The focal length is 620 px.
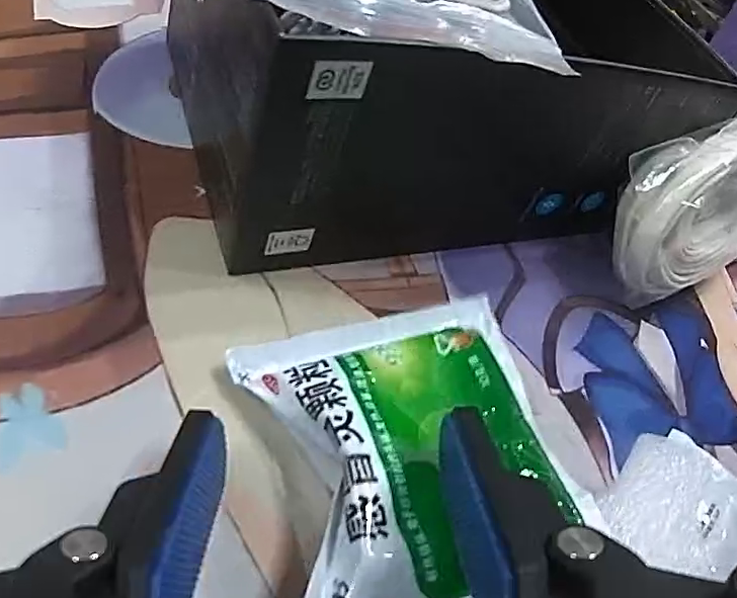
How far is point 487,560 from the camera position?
0.273 feet

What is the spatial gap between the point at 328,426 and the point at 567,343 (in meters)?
0.09

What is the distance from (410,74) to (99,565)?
110mm

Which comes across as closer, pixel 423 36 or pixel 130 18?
pixel 423 36

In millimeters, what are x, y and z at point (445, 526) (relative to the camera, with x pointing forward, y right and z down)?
(118, 16, 45)

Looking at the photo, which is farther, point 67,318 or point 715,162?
point 715,162

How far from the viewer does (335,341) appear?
0.15 metres

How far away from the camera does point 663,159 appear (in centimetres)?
17.9

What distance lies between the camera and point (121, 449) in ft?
0.42

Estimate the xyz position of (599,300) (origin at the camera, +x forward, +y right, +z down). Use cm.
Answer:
(20.5, 8.0, 0.1)

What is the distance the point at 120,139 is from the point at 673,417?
0.656 feet

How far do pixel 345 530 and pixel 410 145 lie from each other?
0.293ft

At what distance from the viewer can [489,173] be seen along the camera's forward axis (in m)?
0.17

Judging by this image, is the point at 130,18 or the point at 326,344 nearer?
the point at 326,344

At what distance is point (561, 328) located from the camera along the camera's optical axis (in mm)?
191

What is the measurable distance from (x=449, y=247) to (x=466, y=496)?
0.357 feet

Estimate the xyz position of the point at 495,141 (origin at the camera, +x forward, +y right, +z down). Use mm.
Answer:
(157, 34, -41)

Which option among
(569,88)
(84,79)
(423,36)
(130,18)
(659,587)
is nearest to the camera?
(659,587)

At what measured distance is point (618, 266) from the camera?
0.20 metres

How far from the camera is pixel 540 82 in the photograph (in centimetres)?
14.3

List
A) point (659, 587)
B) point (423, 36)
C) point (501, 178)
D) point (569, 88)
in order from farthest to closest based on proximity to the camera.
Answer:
1. point (501, 178)
2. point (569, 88)
3. point (423, 36)
4. point (659, 587)

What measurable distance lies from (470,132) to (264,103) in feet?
0.18

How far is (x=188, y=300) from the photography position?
157mm
